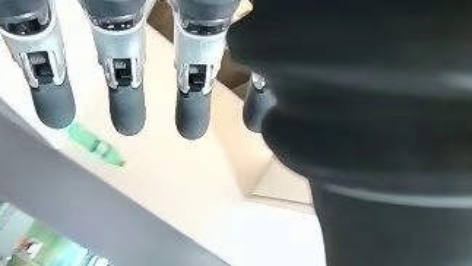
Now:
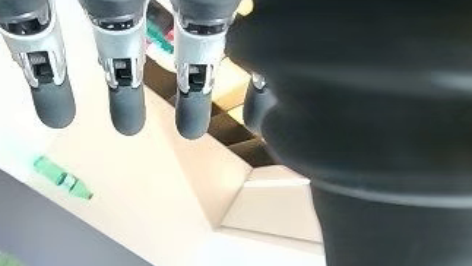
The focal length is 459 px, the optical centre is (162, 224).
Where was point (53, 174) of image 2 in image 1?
[86, 141]
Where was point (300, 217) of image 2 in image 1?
hidden
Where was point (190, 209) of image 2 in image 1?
[221, 178]
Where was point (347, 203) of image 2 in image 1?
on the gripper
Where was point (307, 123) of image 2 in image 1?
on the gripper
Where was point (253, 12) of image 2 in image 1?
on the gripper
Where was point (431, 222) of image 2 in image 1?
on the gripper
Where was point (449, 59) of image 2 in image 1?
on the gripper
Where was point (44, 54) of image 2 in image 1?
on the gripper
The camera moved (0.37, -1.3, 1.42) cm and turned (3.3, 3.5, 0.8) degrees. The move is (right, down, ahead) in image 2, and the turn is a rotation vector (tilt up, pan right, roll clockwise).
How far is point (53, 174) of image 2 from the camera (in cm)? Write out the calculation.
Match in image 1: (86, 141)
Lens distortion: small
Without the rotation = (86, 141) rotated by (-3.3, -3.5, -0.8) degrees = (57, 168)
Parallax in y = 168 - 174 = -6 px, too small to triangulate
Depth by eye ≈ 96.0 cm
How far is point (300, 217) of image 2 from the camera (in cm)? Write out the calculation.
Match in image 1: hidden, so can't triangulate
Depth by eye ≈ 96.4 cm
